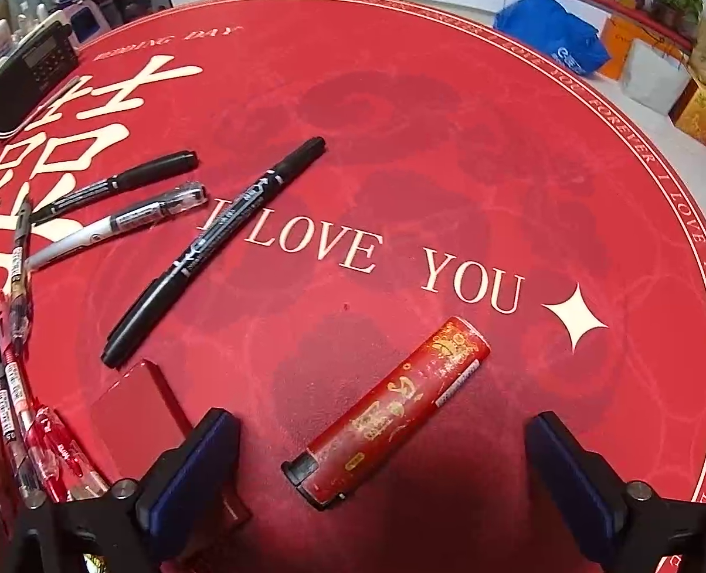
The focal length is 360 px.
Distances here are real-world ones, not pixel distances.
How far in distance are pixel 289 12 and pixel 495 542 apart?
0.42 meters

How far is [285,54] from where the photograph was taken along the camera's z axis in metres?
0.23

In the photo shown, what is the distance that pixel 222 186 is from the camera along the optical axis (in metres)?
0.17

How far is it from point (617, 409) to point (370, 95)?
0.680 feet

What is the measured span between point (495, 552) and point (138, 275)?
184 mm

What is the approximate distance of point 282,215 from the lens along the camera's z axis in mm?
156

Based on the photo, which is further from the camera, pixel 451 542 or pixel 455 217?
pixel 455 217

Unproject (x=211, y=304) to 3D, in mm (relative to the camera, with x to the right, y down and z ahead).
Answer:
(-57, 7, 138)

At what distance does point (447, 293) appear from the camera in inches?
5.27

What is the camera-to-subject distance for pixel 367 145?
0.17 meters

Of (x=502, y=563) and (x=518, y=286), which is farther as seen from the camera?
(x=518, y=286)

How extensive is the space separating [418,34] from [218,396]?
0.29 meters

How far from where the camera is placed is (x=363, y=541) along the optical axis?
0.313 ft

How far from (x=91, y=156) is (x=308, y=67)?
0.17 metres

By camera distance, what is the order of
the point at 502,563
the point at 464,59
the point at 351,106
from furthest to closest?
1. the point at 464,59
2. the point at 351,106
3. the point at 502,563

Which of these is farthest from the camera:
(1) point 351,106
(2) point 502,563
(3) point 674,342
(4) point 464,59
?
(4) point 464,59

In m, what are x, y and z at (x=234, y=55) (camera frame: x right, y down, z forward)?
(-0.100, -0.189, 0.241)

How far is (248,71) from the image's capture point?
22.4 cm

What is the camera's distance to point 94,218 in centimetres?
17.0

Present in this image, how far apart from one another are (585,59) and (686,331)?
1.29 meters

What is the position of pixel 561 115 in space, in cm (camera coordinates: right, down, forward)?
(13.1, -11.4, 18.7)

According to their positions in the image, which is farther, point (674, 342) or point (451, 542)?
point (674, 342)

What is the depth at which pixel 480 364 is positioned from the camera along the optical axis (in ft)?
0.40
